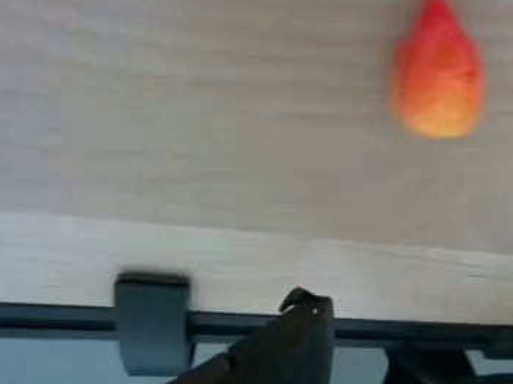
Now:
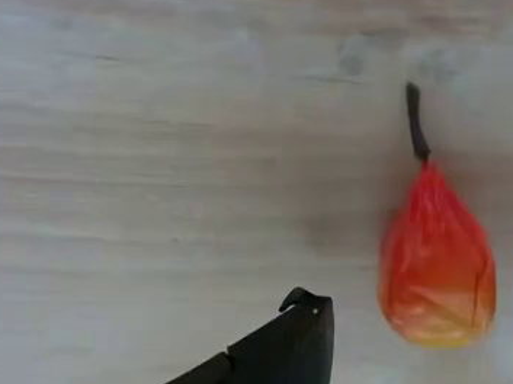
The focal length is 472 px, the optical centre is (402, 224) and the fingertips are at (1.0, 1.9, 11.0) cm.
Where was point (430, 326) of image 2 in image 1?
[432, 118]
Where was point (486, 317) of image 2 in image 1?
[473, 119]
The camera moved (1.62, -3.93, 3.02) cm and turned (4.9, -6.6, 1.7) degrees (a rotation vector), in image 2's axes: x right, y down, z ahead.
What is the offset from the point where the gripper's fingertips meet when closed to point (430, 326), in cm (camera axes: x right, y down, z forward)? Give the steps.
Match in image 1: (432, 118)
Lens distortion: small
Corrected for the turn = (432, 118) rotated by (-4.9, 6.6, -1.7) degrees = (484, 157)
Disparity in y = 157 − 326 = -169 px
Pixels from centre = 157 − 224 = -67 px
Depth = (focal length × move down − pixels from centre × move ahead) / disparity = (472 × (-3.93) − (-67) × 3.02) / (-169) = (-1854.96 − (-202.34)) / (-169) = -1652.62 / (-169) = 9.8 cm
Right of the camera = (x − centre x) × depth / focal length = (430 − 402) × 9.8 / 472 = 0.6 cm
Down from the camera = (y − centre y) × depth / focal length = (326 − 224) × 9.8 / 472 = 2.1 cm
From the fingertips = (right, down, depth) − fingertips = (0.6, 2.1, 9.8) − (1.0, 1.9, 11.0) = (-0.4, 0.2, -1.2) cm
Would closing now pinch that exact spot? yes
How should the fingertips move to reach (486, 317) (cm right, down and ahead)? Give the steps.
Match in image 1: (473, 119)
Lens distortion: small
Corrected for the turn = (473, 119) rotated by (-4.9, 6.6, -1.7) degrees = (526, 156)
Disparity in y = 156 − 317 = -161 px
Pixels from centre = 156 − 224 = -68 px
Depth = (focal length × move down − pixels from centre × move ahead) / disparity = (472 × (-3.93) − (-68) × 3.02) / (-161) = (-1854.96 − (-205.36)) / (-161) = -1649.6 / (-161) = 10.2 cm
Right of the camera = (x − centre x) × depth / focal length = (486 − 402) × 10.2 / 472 = 1.8 cm
Down from the camera = (y − centre y) × depth / focal length = (317 − 224) × 10.2 / 472 = 2.0 cm
From the fingertips = (right, down, depth) − fingertips = (1.8, 2.0, 10.2) − (1.0, 1.9, 11.0) = (0.8, 0.1, -0.8) cm
Would closing now pinch that exact spot? yes
